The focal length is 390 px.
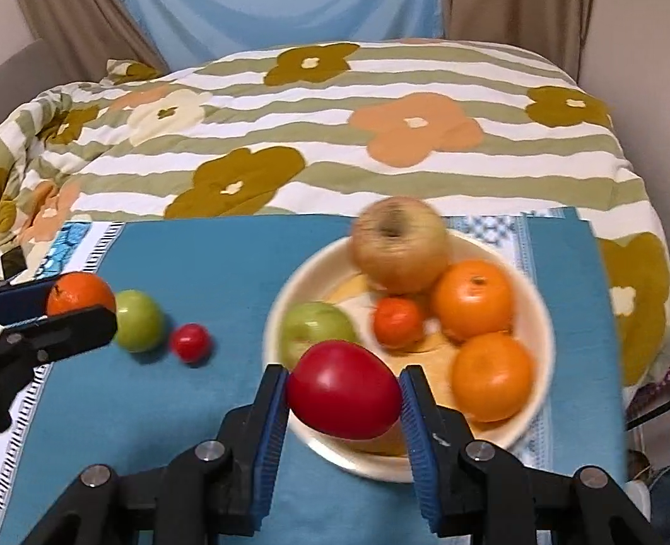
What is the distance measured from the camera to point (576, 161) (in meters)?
0.62

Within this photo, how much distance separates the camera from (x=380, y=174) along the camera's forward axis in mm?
703

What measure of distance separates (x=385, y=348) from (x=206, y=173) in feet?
2.15

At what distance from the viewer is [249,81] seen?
3.404 ft

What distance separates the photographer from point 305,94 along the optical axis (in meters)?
0.92

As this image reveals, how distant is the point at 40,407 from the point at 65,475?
0.277ft

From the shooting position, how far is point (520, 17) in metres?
1.04

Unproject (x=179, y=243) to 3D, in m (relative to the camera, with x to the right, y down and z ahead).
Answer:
(-0.168, -0.032, 0.396)

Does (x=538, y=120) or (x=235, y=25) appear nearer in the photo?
(x=538, y=120)

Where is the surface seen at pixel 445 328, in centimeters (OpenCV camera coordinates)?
(7.7, 3.9, 26.2)

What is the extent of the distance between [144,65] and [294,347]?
5.478 feet

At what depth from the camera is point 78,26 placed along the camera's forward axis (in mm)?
1163

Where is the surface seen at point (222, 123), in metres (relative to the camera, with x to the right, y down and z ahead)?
(-0.291, -0.384, 0.919)

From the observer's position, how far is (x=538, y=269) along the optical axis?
0.991 feet

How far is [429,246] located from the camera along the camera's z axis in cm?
24.9

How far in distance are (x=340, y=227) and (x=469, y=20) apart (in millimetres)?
1180

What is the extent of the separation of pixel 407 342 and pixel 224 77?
3.675ft

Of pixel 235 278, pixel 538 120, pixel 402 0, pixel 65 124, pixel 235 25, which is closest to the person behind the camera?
pixel 235 278

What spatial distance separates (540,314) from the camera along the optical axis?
0.24 metres

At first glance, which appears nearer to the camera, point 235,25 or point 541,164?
point 541,164

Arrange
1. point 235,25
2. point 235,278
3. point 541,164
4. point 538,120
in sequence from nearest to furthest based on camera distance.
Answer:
point 235,278 → point 541,164 → point 538,120 → point 235,25

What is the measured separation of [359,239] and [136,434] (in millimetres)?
237

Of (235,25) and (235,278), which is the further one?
(235,25)
